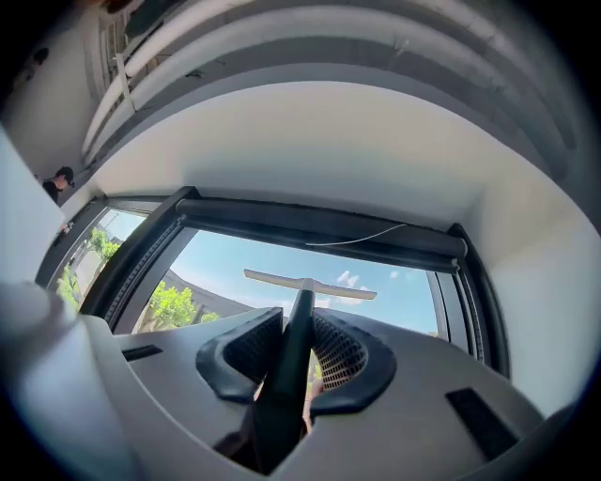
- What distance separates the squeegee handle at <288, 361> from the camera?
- around 0.071 meters
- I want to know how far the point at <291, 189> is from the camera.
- around 0.372 meters
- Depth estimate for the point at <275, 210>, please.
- around 0.318 meters
